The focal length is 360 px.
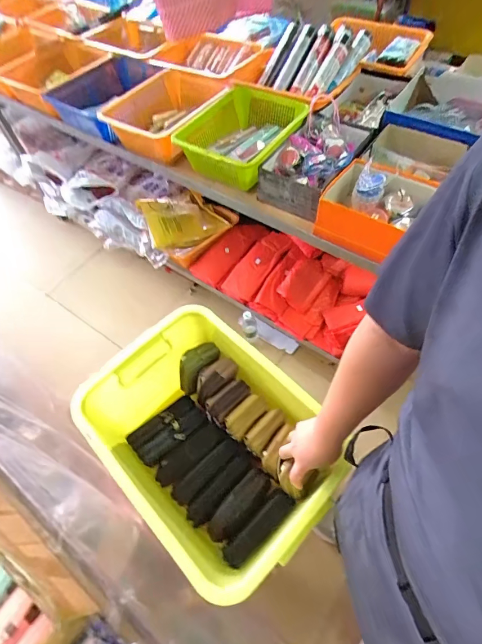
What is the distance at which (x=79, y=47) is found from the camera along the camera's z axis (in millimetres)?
1520

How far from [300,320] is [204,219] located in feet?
2.126

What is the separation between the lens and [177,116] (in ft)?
4.115

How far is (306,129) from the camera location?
105.0cm

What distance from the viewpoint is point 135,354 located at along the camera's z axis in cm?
81.7

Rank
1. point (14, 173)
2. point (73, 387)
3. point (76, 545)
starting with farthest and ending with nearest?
point (14, 173) > point (73, 387) > point (76, 545)

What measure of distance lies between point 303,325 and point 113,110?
3.291ft

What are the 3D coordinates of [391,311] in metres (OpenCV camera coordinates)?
(0.168, -0.012, 0.401)

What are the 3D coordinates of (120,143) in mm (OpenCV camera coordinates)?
(-433, -639, 1284)

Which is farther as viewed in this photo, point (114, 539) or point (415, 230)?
point (114, 539)

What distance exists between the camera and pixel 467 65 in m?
1.163

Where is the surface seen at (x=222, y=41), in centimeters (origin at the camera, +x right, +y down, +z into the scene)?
(-6.9, -106.3, 135.9)

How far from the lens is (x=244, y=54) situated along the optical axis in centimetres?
129.0

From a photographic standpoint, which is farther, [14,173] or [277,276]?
[14,173]

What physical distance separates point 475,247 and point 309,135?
0.937 meters

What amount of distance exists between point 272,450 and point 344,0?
2.595 m

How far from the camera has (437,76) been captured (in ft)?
3.698

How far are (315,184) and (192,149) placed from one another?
1.168ft

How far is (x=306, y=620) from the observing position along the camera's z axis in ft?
3.465

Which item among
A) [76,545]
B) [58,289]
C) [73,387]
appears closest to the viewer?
[76,545]

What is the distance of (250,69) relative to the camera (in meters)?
1.240

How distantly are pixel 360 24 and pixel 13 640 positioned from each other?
1.738 m

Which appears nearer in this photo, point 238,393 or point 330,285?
point 238,393
